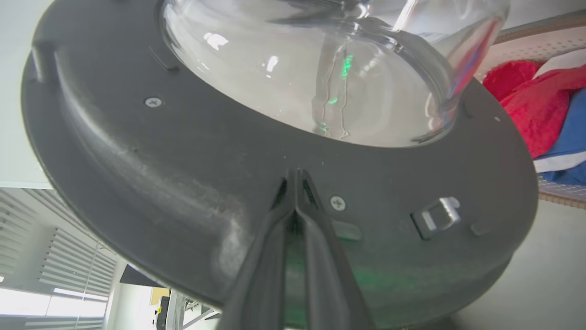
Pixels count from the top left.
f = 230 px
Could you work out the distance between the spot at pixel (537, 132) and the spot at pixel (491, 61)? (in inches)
6.9 inches
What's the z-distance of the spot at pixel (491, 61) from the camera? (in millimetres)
422 millimetres
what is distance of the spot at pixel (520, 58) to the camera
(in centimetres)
38.2 centimetres
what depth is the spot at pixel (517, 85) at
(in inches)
14.0 inches
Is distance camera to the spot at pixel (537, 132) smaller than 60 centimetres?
yes
